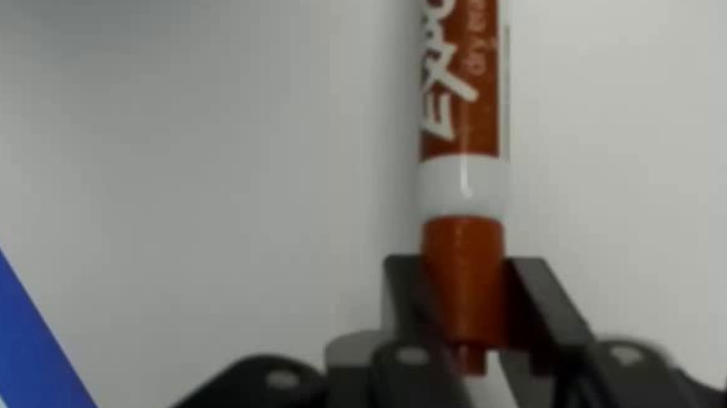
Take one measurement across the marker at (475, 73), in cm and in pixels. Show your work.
Real size ≈ 1.7 cm
Edge pixels: (421, 73), (508, 74)
Size in pixels = √((508 - 421)² + (74 - 73)²) = 87 px
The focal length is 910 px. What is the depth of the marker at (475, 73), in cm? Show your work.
Depth = focal length × real size / size in pixels = 910 × 1.7 / 87 = 17.8 cm
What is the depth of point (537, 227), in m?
0.221
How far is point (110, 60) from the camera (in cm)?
21.9
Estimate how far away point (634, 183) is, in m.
0.216
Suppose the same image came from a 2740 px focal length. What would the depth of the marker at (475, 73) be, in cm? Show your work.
Depth = focal length × real size / size in pixels = 2740 × 1.7 / 87 = 53.5 cm
